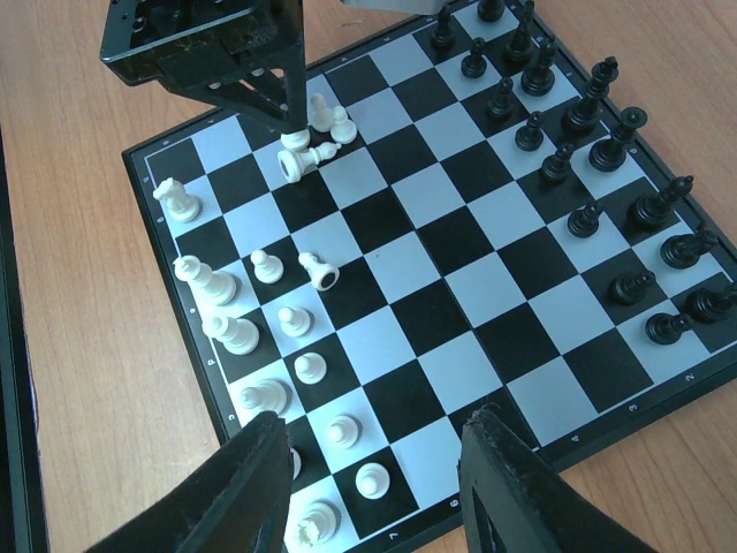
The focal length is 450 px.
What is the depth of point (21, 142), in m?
0.32
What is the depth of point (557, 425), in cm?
21.5
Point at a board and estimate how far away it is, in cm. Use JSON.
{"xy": [466, 304], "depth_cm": 23.7}
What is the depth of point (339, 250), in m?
0.25
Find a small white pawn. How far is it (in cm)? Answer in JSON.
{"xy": [267, 265], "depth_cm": 24.3}
